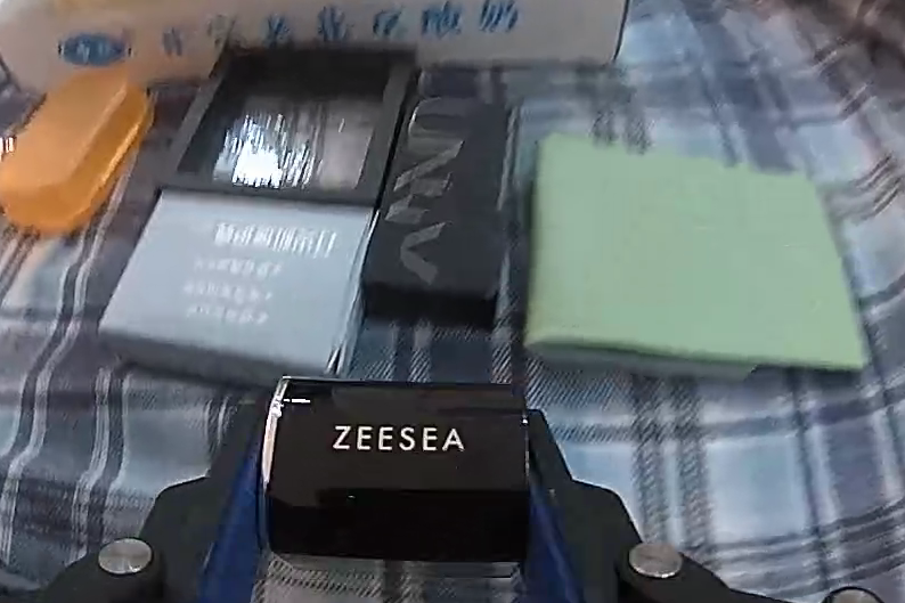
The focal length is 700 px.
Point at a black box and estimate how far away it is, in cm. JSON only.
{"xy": [437, 243], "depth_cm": 17.6}
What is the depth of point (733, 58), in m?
0.232
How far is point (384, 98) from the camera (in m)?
0.209
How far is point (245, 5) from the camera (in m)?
0.220
